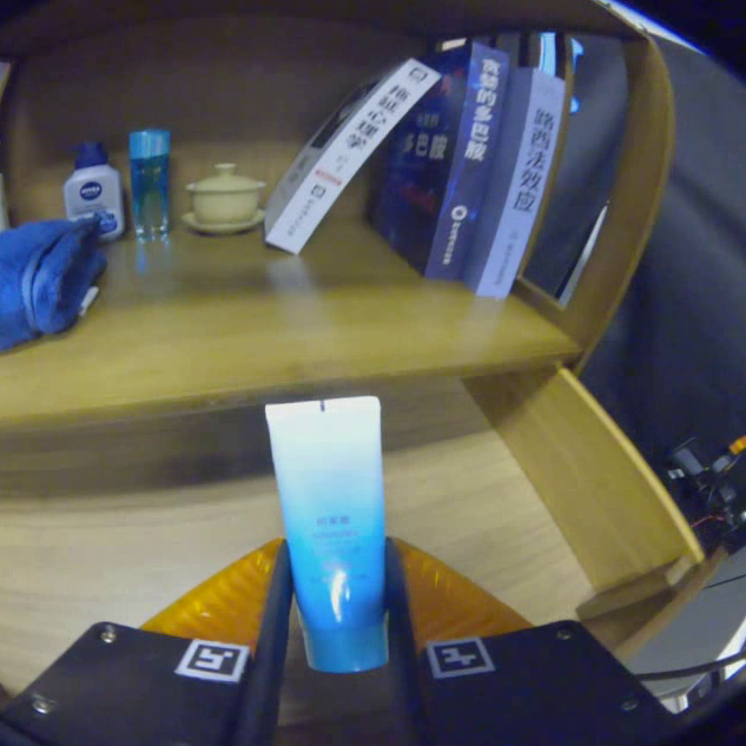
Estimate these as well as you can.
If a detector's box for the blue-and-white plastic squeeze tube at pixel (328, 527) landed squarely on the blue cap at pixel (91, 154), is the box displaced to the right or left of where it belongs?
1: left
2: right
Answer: 1
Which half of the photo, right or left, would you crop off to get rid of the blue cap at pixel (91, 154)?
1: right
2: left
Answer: 2
